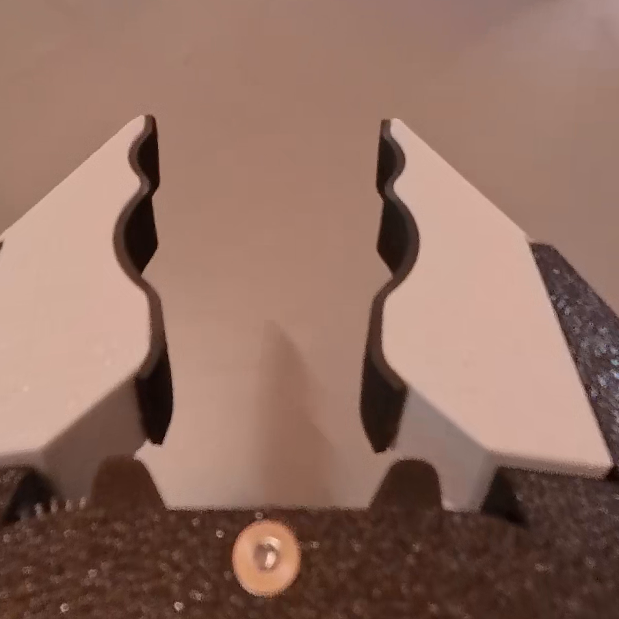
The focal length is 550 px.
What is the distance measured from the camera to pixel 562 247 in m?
0.26

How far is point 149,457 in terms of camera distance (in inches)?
8.92

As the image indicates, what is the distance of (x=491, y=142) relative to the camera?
283mm

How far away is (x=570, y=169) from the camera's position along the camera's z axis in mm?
278

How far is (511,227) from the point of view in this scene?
9.9cm

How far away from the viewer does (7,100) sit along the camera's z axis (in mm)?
287

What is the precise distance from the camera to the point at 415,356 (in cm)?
7.8

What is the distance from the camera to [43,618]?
0.05 metres

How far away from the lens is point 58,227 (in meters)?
0.09
